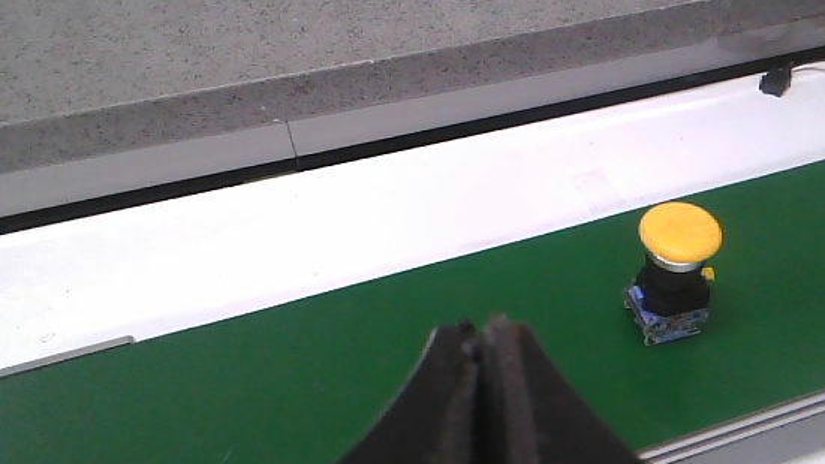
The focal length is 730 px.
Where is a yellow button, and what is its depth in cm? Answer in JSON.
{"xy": [680, 231], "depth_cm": 34.2}
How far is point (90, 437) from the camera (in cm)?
36.9
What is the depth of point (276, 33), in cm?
58.4
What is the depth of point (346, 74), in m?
0.552
